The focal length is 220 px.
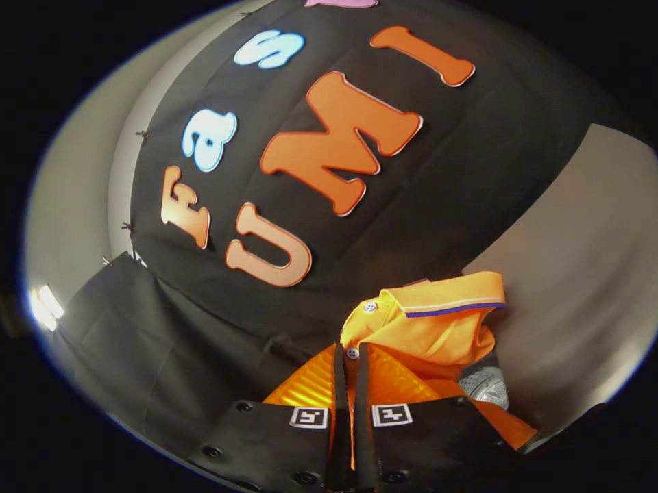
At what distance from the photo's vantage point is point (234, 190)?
24.78 inches

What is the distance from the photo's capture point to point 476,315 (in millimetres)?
126

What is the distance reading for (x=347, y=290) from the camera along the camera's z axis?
2.636 feet

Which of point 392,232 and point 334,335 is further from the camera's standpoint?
point 334,335

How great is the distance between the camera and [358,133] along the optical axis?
482 mm

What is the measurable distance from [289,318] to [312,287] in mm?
270

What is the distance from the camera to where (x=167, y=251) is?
0.85 metres

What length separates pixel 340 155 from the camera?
52.2cm

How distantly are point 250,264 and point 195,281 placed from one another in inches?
14.00

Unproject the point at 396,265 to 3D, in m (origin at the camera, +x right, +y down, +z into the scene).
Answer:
(0.218, 0.069, 0.701)

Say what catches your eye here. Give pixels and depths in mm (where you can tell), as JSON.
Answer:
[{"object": "plain pale panel", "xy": [591, 274]}, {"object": "bright light", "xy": [42, 310]}, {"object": "black cloth wall", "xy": [489, 178], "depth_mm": 477}, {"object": "bright orange collared polo shirt", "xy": [427, 329]}]

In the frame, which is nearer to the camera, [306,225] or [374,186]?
[374,186]

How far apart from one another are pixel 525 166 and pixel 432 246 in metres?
0.43

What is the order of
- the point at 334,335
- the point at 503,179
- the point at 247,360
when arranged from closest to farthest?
1. the point at 503,179
2. the point at 247,360
3. the point at 334,335

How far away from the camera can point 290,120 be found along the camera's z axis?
0.48 meters

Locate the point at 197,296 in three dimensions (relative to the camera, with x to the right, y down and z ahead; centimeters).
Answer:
(-62.7, 25.6, 90.3)

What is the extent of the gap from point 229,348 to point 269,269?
483 millimetres

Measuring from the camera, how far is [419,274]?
2.314 ft
